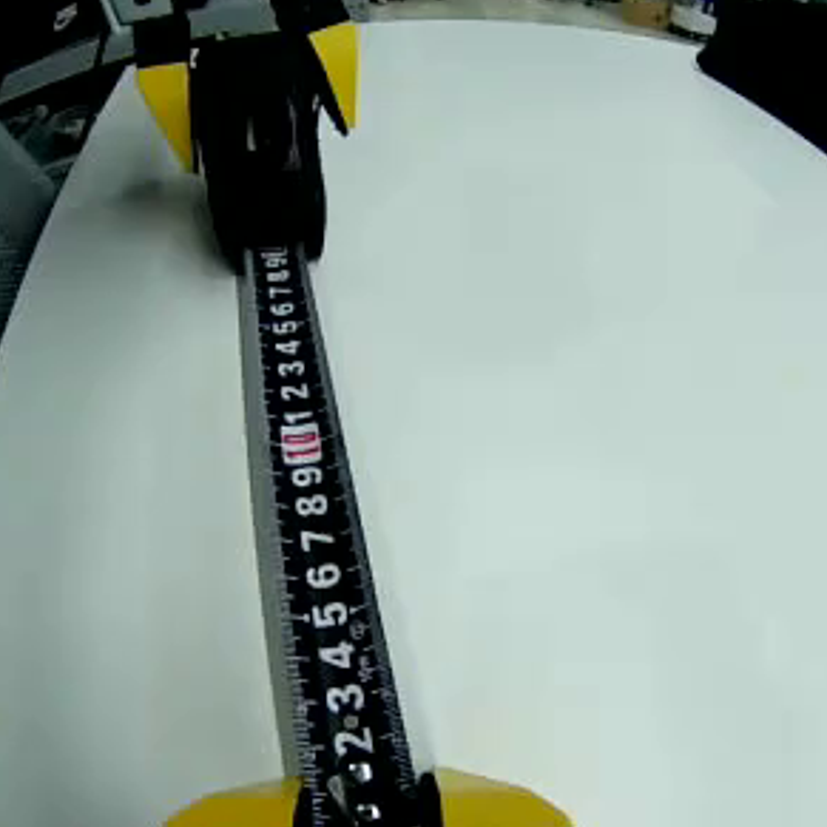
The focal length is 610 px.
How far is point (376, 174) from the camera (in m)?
0.267
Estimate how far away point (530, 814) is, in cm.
8.7
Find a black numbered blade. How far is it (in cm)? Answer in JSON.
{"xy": [348, 743], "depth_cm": 12.3}
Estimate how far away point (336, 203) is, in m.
0.253
